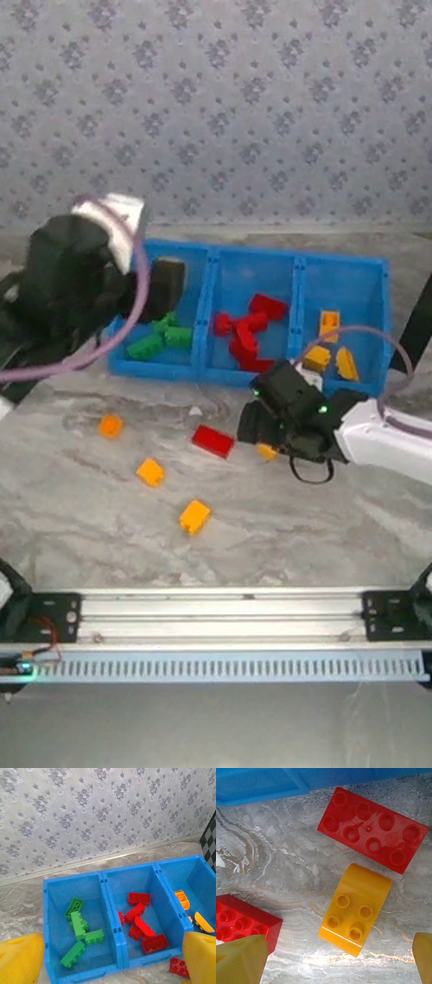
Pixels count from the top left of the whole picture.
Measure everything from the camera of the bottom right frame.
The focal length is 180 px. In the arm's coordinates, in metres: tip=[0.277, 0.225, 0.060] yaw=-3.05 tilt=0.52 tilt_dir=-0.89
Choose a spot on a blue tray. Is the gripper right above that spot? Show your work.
Blue tray: pixel (261, 786)
Spot straight below the gripper: (350, 929)
Gap right in the picture ≈ -0.050 m
Gap up in the picture ≈ 0.093 m
Picture right, in the arm's axes = (cos(yaw), sin(yaw)) = (cos(-3.05), sin(-3.05)) = (-0.996, -0.091)
Picture up, in the arm's axes = (-sin(yaw), cos(yaw)) = (0.091, -0.996)
Move = gap right × picture right + gap up × picture up = -0.050 × (-0.996, -0.091) + 0.093 × (0.091, -0.996) = (0.058, -0.088) m
Target = tip + move = (0.277, 0.225) + (0.058, -0.088) = (0.335, 0.137) m
Length of the move = √(0.058² + (-0.088)²) = 0.105 m
Lined up (within 0.02 m)? 0.105 ≥ 0.02, so no
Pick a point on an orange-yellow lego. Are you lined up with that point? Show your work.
Orange-yellow lego: pixel (356, 909)
Spot straight below the gripper: (350, 929)
Gap right in the picture ≈ 0.004 m
Gap up in the picture ≈ 0.013 m
Picture right, in the arm's axes = (cos(yaw), sin(yaw)) = (cos(-3.05), sin(-3.05)) = (-0.996, -0.091)
Picture up, in the arm's axes = (-sin(yaw), cos(yaw)) = (0.091, -0.996)
Move = gap right × picture right + gap up × picture up = 0.004 × (-0.996, -0.091) + 0.013 × (0.091, -0.996) = (-0.003, -0.013) m
Target = tip + move = (0.277, 0.225) + (-0.003, -0.013) = (0.274, 0.212) m
Length of the move = √((-0.003)² + (-0.013)²) = 0.013 m
Lined up (within 0.02 m)? 0.013 < 0.02, so yes
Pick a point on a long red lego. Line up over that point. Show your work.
Long red lego: pixel (373, 829)
Spot straight below the gripper: (350, 929)
Gap right in the picture ≈ 0.016 m
Gap up in the picture ≈ 0.065 m
Picture right, in the arm's axes = (cos(yaw), sin(yaw)) = (cos(-3.05), sin(-3.05)) = (-0.996, -0.091)
Picture up, in the arm's axes = (-sin(yaw), cos(yaw)) = (0.091, -0.996)
Move = gap right × picture right + gap up × picture up = 0.016 × (-0.996, -0.091) + 0.065 × (0.091, -0.996) = (-0.010, -0.066) m
Target = tip + move = (0.277, 0.225) + (-0.010, -0.066) = (0.267, 0.159) m
Length of the move = √((-0.010)² + (-0.066)²) = 0.067 m
Already lined up (within 0.02 m)? 0.067 ≥ 0.02, so no
